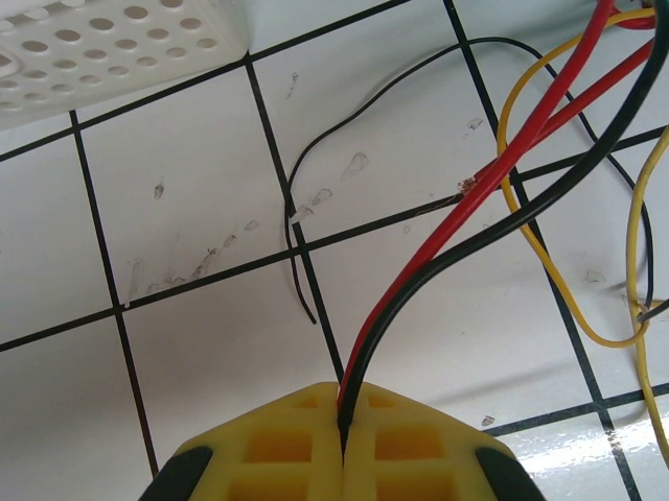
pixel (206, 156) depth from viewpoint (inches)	8.1
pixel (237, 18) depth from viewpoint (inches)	7.4
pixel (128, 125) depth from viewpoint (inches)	8.4
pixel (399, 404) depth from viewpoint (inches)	3.1
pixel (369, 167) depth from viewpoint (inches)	7.5
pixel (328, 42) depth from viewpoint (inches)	7.9
